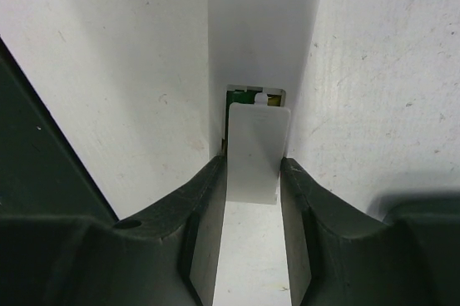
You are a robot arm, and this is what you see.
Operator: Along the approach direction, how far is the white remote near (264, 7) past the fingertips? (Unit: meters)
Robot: 0.010 meters
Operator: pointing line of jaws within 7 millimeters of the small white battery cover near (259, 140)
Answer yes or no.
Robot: no
